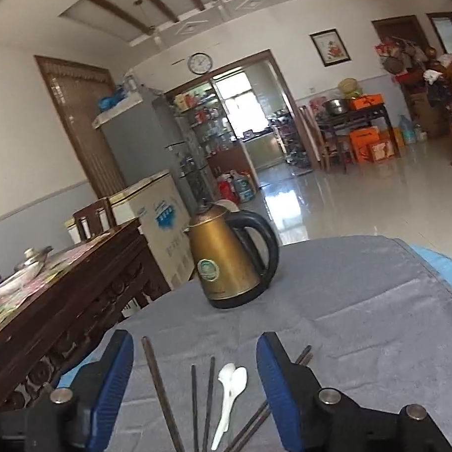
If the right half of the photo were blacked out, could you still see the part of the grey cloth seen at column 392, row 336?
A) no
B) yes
A)
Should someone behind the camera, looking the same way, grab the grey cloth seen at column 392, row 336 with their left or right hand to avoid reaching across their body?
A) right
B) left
A)
